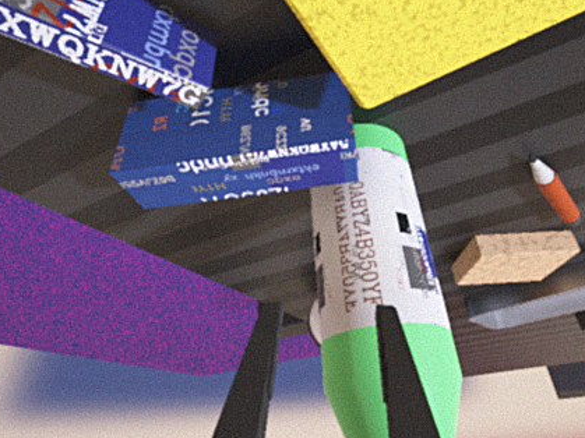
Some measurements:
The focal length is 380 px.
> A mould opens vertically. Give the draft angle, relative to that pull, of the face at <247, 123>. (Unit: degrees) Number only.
0
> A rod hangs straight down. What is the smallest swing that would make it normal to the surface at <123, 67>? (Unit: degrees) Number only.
0
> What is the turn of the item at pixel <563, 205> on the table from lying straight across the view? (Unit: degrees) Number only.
46
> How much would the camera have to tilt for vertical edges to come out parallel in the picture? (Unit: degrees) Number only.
30
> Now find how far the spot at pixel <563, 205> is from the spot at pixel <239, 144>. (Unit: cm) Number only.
21.1
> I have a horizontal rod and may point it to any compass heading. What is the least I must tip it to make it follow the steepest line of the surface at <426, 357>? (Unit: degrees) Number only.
90
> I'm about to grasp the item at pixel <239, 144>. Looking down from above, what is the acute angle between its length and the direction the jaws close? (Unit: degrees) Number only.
6
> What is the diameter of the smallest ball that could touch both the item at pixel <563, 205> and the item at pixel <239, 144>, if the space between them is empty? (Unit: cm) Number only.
10.4
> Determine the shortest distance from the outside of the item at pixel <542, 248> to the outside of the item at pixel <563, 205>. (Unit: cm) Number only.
2.5
